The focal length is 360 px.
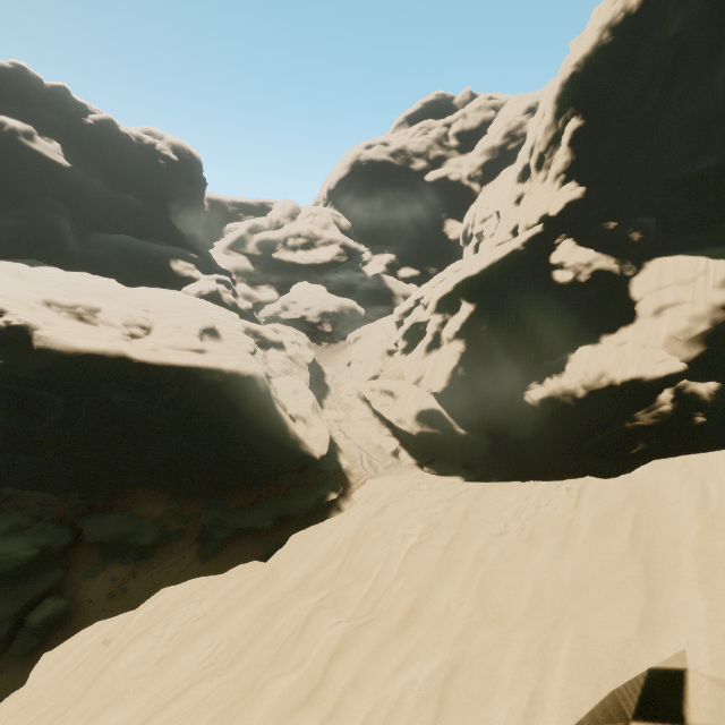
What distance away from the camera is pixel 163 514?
2411 cm

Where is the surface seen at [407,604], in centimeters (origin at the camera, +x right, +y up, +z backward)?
(104, -560, -840)

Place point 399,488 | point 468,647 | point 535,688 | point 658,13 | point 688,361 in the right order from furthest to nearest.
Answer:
point 658,13 → point 688,361 → point 399,488 → point 468,647 → point 535,688

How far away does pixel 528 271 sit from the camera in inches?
1271

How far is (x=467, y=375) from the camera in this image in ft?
106

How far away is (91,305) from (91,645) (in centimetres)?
2218

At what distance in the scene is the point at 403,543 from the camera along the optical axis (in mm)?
10477

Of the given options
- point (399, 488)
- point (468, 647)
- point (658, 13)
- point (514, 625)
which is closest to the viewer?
point (468, 647)

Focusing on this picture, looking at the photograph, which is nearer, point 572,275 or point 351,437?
point 572,275

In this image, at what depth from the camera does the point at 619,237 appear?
99.0 ft

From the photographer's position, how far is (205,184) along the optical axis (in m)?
69.3

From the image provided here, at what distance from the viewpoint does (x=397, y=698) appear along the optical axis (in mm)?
5676

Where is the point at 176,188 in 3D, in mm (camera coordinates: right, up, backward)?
(-32836, 30640, -63875)

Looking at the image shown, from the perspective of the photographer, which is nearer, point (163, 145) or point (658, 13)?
point (658, 13)

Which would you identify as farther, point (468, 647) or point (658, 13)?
point (658, 13)

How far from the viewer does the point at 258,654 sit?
8375mm

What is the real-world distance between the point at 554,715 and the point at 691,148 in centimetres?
4322

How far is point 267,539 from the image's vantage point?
23.9 metres

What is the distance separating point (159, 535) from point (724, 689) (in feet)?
86.8

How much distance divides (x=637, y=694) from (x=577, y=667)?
70 centimetres

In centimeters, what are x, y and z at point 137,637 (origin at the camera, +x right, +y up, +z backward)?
(-613, -749, -988)

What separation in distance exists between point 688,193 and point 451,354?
2405cm

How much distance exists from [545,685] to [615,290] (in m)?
30.7
